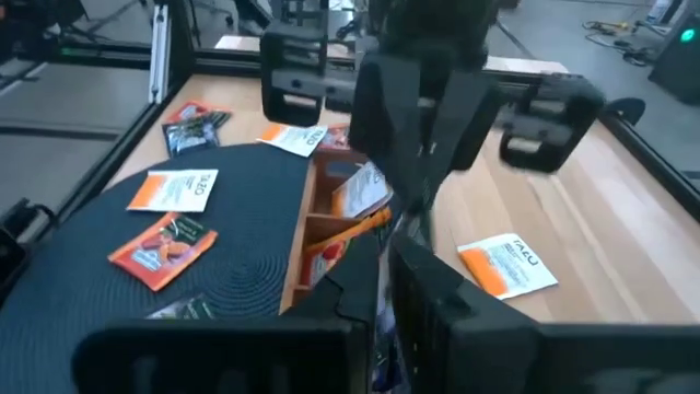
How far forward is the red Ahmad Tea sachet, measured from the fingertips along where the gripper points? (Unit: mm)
198 mm

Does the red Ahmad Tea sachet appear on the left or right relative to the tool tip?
Left

